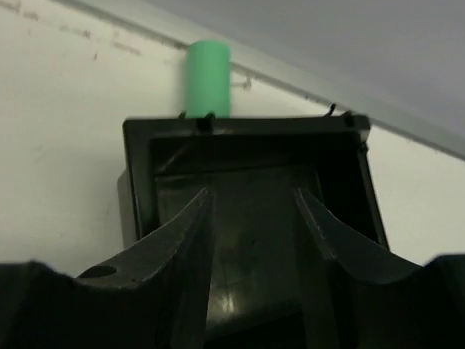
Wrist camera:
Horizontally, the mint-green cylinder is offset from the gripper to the left.
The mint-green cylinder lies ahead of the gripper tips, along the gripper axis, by 119 millimeters.
